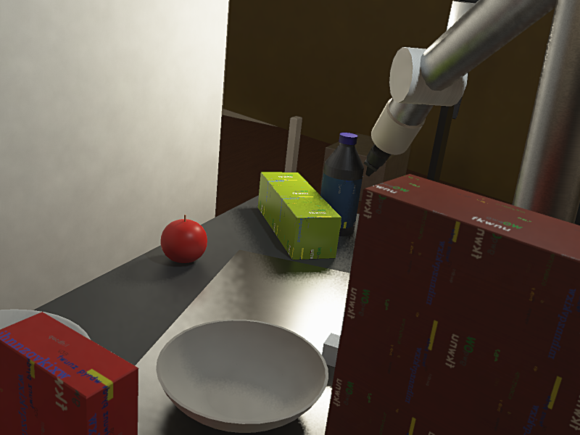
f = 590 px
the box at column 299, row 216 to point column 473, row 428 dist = 56.3 centimeters
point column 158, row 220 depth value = 111.7 centimeters
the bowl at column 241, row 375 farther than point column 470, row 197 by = 25.2 centimeters
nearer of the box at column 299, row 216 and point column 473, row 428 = point column 473, row 428
